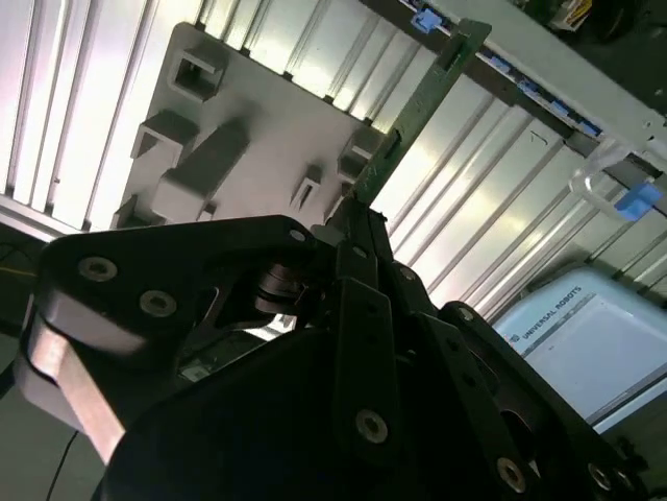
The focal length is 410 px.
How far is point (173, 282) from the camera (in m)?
0.079
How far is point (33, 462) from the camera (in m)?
1.423
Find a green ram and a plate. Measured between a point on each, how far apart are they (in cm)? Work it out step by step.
Green ram: at (422, 99), depth: about 16.6 cm
Plate: at (262, 137), depth: about 37.3 cm
Difference across the image: about 10.7 cm
Depth difference = 37.3 - 16.6 = 20.7 cm
Distance = sqrt(difference across the image^2 + depth difference^2) = sqrt(10.7^2 + 20.7^2) = 23.3 cm
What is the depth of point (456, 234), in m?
0.423
